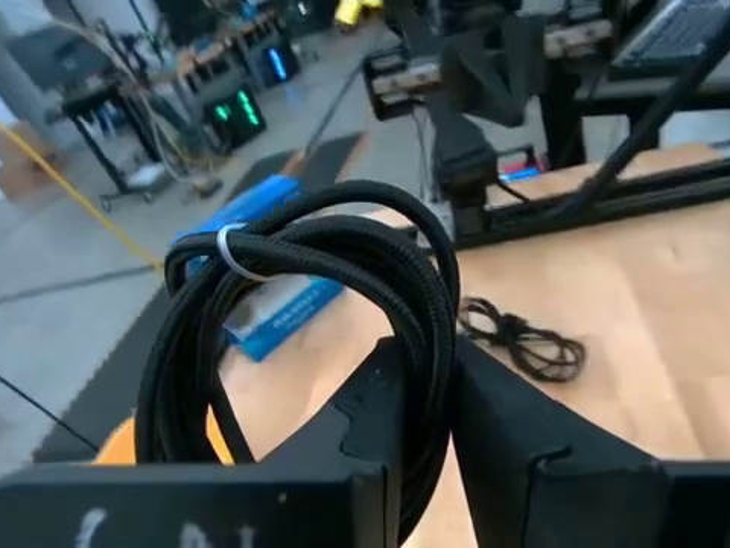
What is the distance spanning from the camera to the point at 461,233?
0.713 m

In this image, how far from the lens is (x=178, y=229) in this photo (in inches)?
135.80

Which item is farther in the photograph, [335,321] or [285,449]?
[335,321]

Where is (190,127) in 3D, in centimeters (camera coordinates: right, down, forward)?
(-155.0, -131.0, 447.0)

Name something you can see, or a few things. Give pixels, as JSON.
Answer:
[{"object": "black coiled USB-C cable", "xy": [425, 312]}, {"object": "white tie", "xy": [224, 242]}, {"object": "bundled strands", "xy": [426, 353]}]

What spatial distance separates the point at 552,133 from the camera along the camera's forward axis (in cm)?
92.3

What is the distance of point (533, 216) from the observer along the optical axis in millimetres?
687

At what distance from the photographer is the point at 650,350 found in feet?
1.543

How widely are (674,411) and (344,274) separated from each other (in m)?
0.439

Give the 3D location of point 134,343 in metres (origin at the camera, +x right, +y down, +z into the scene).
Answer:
(-1.128, 0.340, 2.458)

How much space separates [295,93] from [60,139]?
289.9 cm

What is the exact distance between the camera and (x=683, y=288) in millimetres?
519

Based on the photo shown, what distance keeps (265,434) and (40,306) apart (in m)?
3.292

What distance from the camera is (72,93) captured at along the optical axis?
3.750m

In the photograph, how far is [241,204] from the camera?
2.045 ft

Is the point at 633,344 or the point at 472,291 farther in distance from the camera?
the point at 472,291

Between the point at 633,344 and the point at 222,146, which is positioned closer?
the point at 633,344

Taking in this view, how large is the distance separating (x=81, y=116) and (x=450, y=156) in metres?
4.090
